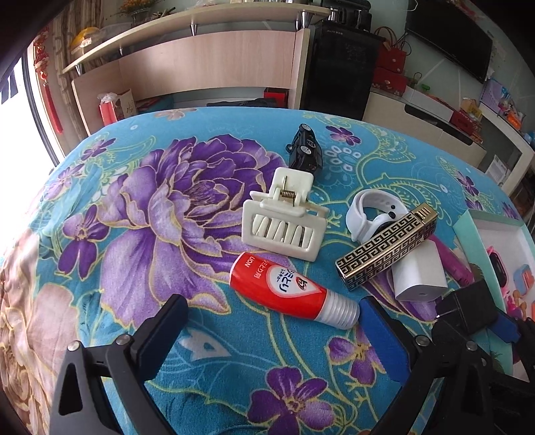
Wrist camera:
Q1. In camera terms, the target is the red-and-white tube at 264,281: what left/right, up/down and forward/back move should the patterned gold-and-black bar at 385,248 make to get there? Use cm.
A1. left by 7 / down by 2 / back by 1

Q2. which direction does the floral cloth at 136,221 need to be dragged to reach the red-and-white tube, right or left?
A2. right

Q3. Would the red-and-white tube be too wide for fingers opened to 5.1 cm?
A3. nope

